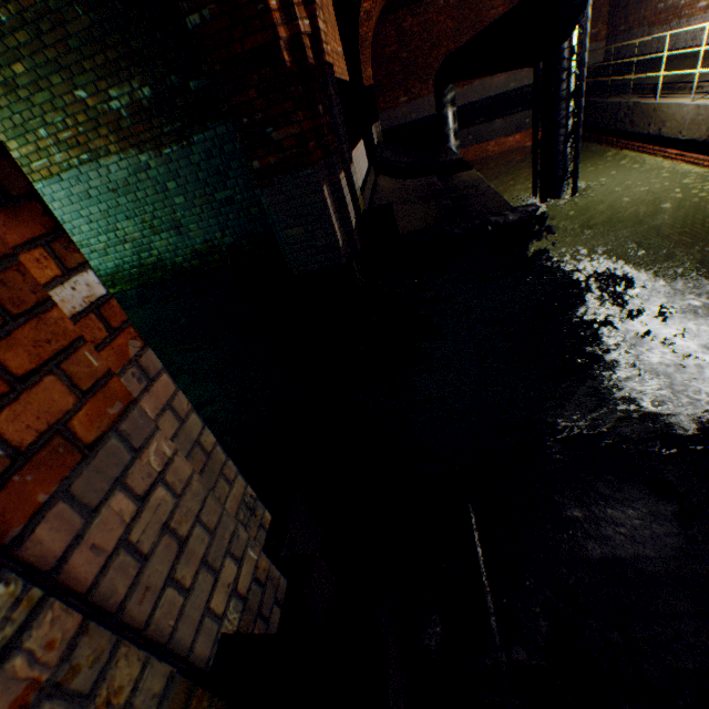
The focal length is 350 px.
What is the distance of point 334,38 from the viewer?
20.1 feet

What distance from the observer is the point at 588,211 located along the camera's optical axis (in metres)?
13.0

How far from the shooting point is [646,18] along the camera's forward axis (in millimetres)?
11719

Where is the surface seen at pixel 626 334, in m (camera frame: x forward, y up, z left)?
(9.51, 0.55, -7.29)

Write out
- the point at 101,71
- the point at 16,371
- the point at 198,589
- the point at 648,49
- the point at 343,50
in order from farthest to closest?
1. the point at 648,49
2. the point at 343,50
3. the point at 101,71
4. the point at 198,589
5. the point at 16,371

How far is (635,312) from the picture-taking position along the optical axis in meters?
9.83

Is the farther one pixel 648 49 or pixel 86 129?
pixel 648 49

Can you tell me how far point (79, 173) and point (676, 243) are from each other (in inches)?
488

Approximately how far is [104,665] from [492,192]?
7.25 meters

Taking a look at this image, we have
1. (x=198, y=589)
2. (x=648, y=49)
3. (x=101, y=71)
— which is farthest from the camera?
(x=648, y=49)

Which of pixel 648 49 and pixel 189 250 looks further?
pixel 648 49

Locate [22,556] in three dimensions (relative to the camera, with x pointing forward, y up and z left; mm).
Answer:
(609, -348, 570)

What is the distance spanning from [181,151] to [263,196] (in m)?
1.22

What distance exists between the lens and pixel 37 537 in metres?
0.62

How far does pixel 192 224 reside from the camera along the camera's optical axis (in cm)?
486

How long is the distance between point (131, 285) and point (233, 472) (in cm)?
527

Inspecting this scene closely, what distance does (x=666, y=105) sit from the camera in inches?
328

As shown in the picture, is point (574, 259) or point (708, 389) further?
point (574, 259)

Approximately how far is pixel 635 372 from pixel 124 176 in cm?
1087

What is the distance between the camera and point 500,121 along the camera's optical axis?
14.1m

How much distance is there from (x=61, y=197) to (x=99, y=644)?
6056 millimetres

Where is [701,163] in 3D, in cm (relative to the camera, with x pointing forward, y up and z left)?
(770, 415, -755)

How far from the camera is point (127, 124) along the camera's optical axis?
165 inches
